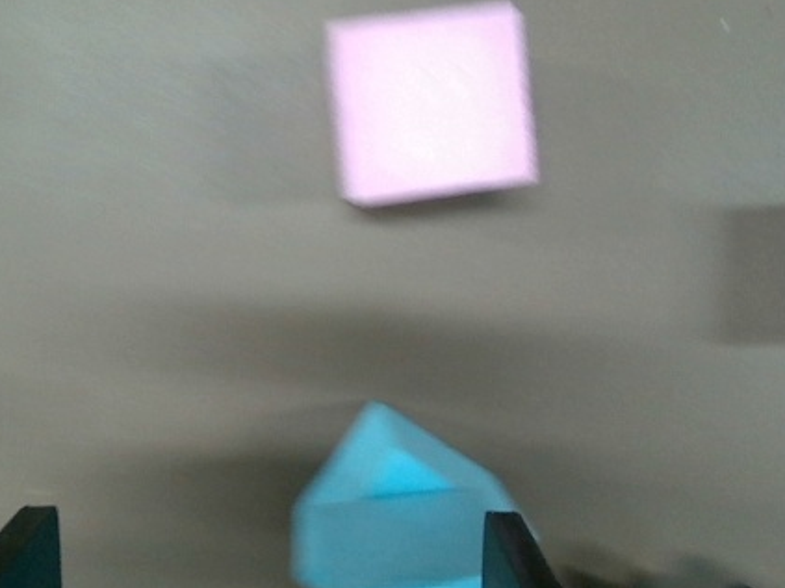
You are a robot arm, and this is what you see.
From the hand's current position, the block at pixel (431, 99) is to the right.
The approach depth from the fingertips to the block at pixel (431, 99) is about 8.8 cm.
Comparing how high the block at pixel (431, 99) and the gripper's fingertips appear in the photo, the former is higher.
